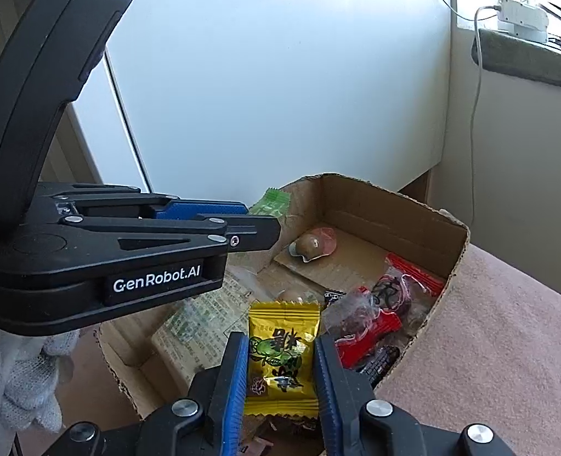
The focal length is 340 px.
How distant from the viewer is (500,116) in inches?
20.36

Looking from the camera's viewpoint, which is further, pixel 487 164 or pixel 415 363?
pixel 487 164

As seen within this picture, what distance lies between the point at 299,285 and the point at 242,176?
14.6 centimetres

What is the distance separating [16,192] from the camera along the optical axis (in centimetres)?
6.8

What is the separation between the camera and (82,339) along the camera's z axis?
25.6 cm

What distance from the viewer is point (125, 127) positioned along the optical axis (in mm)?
254

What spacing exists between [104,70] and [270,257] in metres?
0.219

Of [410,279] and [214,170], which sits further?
[214,170]

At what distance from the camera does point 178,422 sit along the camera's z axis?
6.3 cm

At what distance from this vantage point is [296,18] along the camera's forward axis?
31.6 centimetres

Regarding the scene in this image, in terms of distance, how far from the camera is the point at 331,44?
1.190ft

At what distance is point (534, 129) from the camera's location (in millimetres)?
470

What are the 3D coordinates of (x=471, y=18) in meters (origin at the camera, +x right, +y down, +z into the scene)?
(0.368, -0.416, 0.485)

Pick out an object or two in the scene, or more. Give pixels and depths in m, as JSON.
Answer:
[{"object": "yellow packet", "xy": [283, 350], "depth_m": 0.101}]

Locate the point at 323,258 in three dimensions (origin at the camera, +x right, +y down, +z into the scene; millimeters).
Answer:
(38, 27, 301)

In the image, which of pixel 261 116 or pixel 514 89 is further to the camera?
pixel 514 89

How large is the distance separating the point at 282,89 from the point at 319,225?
154 mm

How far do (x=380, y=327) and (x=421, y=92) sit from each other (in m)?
0.516
